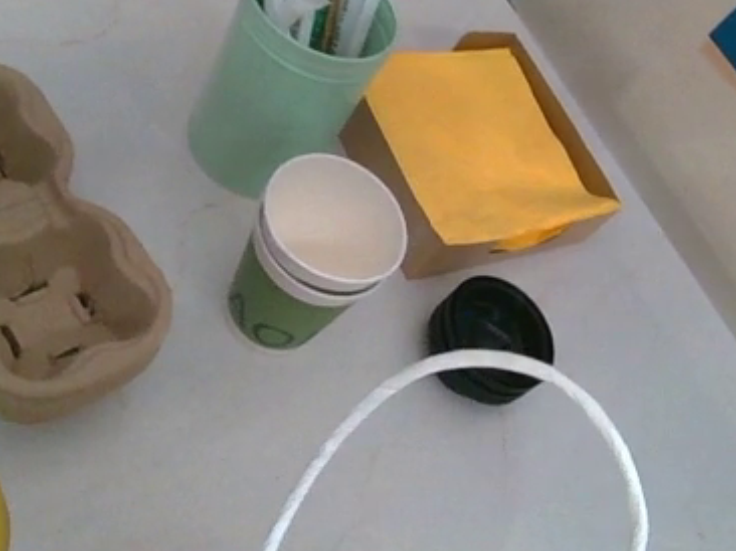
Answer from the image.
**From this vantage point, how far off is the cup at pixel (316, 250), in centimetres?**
44.1 cm

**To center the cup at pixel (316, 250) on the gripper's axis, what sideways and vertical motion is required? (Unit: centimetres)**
Left 4.2 cm, then down 14.3 cm

